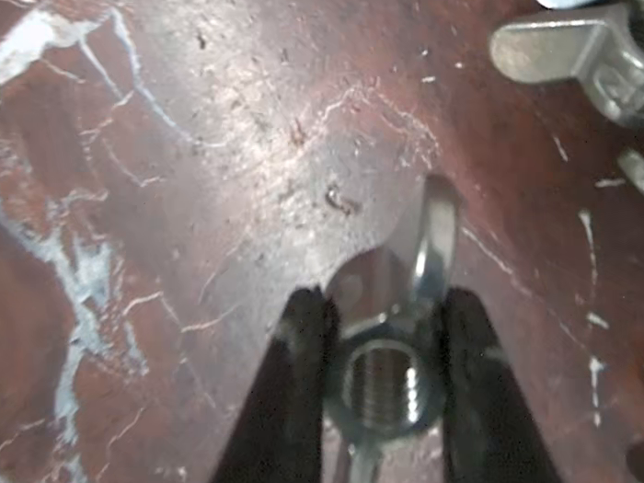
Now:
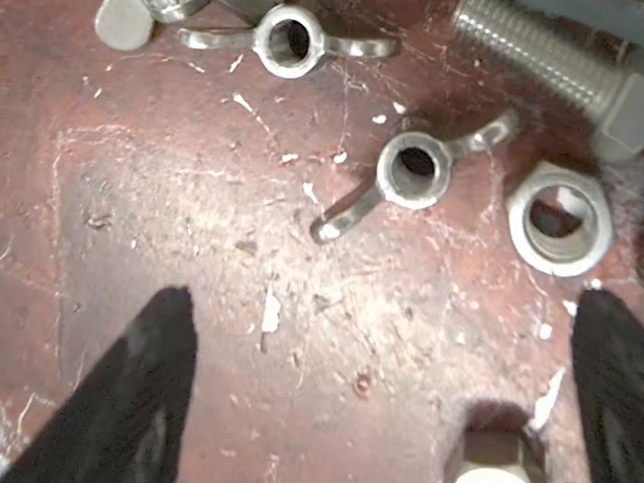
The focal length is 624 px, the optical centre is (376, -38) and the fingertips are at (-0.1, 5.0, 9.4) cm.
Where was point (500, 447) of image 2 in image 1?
out of view
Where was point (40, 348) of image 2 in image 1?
[196, 260]
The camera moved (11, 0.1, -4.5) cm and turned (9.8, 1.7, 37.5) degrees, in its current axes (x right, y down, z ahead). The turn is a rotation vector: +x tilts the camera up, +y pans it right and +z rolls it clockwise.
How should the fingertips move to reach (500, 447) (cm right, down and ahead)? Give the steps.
Match in image 1: out of view, so can't triangulate
Depth by eye: about 15.3 cm
Right of the camera: about 3.0 cm
Down from the camera: about 11.2 cm
Offset = (right, down, depth) - fingertips = (3.0, 11.2, 15.3) - (-0.1, 5.0, 9.4) = (3.1, 6.2, 5.9) cm
Would closing now pinch that exact spot? no
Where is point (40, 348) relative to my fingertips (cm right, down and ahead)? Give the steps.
Match in image 1: (196, 260)
Lens distortion: small
With the camera's turn undone = (196, 260) rotated by (-9.8, -1.7, -37.5) degrees = (438, 462)
Disparity in x = 438 - 40 = 398 px
Pixels from centre = 438 - 376 = 62 px
Depth = (focal length * move right - pixels from centre * move ahead) / disparity = (624 * 11 - 62 * (-4.5)) / 398 = (6864 - (-279)) / 398 = 7143 / 398 = 17.9 cm
Right of the camera: about -9.6 cm
Down from the camera: about 10.4 cm
Offset = (right, down, depth) - fingertips = (-9.6, 10.4, 17.9) - (-0.1, 5.0, 9.4) = (-9.5, 5.4, 8.5) cm
Would closing now pinch that exact spot? no
